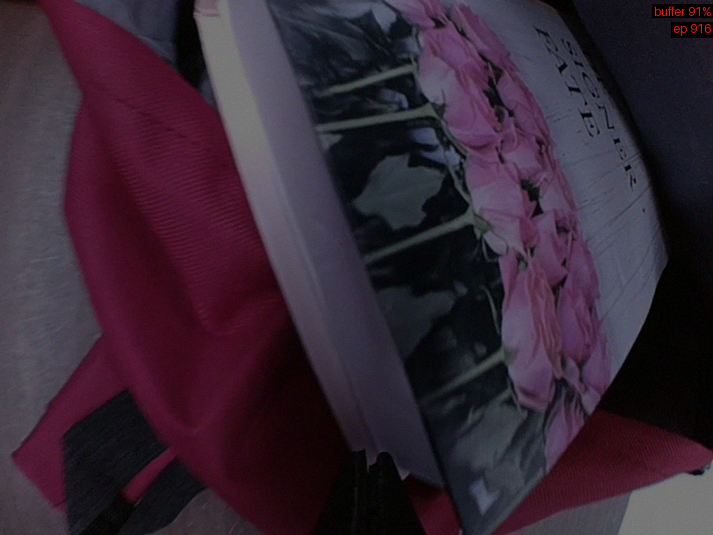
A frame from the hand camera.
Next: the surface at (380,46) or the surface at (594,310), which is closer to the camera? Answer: the surface at (380,46)
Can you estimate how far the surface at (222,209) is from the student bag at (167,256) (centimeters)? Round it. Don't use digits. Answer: two centimetres
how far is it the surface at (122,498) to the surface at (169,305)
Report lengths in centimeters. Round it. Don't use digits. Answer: seven centimetres
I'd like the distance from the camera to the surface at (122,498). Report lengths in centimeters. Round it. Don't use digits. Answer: nine centimetres
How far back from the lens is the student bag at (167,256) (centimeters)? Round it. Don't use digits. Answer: nine centimetres
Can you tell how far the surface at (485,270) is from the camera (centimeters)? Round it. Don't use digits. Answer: eight centimetres
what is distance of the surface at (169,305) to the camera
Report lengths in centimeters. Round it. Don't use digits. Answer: nine centimetres
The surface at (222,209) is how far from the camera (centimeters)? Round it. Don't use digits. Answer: nine centimetres
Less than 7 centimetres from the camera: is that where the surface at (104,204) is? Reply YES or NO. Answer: NO
